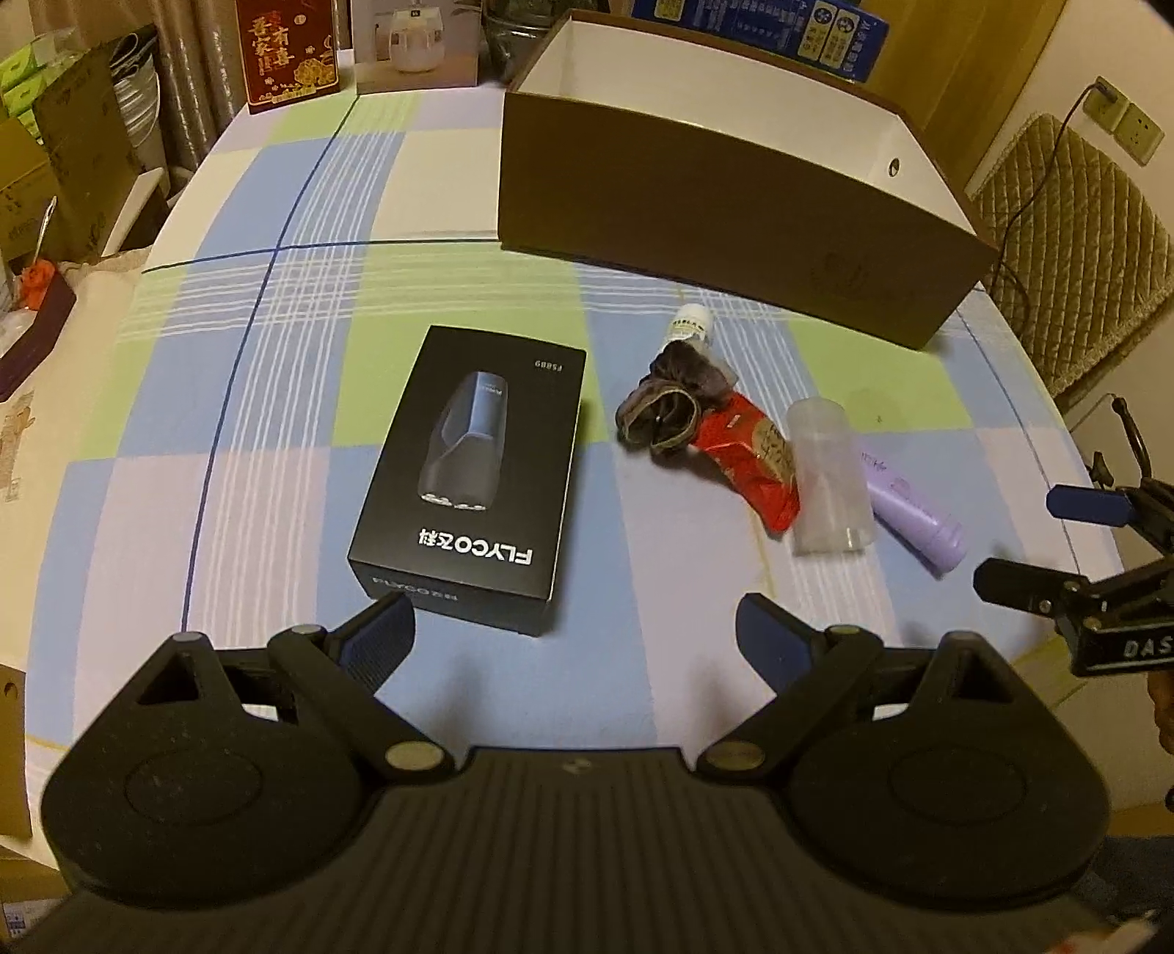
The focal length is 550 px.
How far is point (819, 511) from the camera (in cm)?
25.4
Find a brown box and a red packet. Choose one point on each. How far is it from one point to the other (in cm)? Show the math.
Brown box: at (662, 150), depth ≈ 27.7 cm
Red packet: at (735, 435), depth ≈ 26.4 cm
Difference across the image ≈ 17.0 cm
Depth difference = 27.7 − 26.4 = 1.3 cm
Total distance = √(difference across the image² + depth difference²) = √(17.0² + 1.3²) = 17.0 cm
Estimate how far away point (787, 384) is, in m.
0.333
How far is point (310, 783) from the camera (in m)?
0.051
